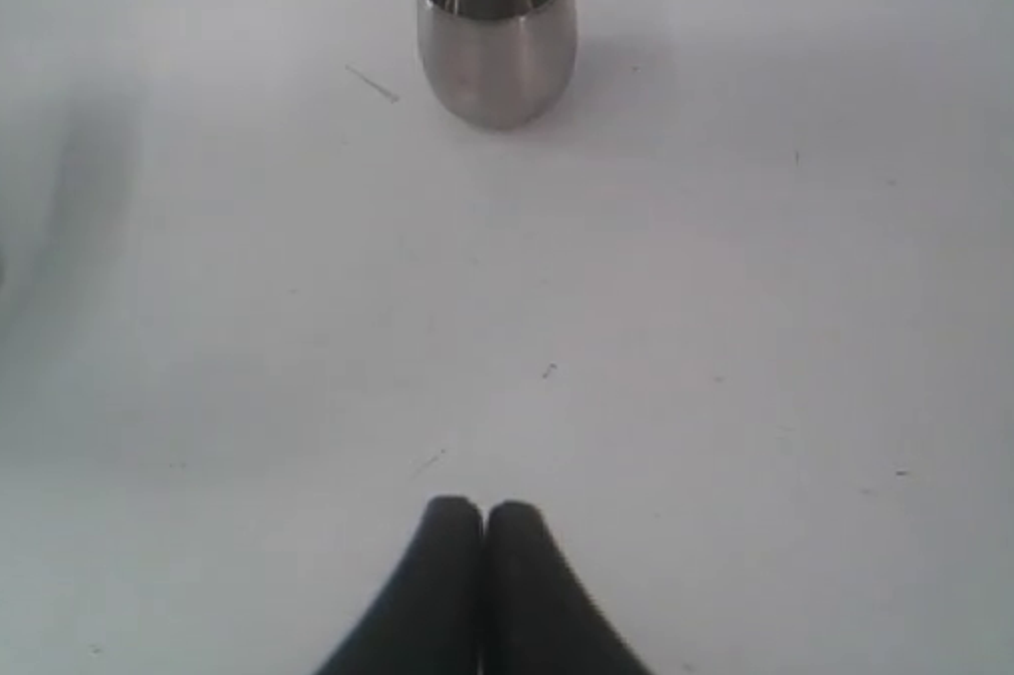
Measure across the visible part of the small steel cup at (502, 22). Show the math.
Physical size ≈ 6.9 cm
Edge pixels: (420, 22), (575, 22)
Size in the image = 575 − 420 = 155 px
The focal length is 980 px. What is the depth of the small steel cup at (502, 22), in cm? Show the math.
Distance = focal length × physical size / size in the image = 980 × 6.9 / 155 = 43.6 cm
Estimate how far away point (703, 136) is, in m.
0.464
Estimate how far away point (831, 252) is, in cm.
42.7
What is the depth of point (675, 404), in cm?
39.9
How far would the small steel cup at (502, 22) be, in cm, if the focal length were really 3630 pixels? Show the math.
Distance = focal length × physical size / size in the image = 3630 × 6.9 / 155 = 161.6 cm
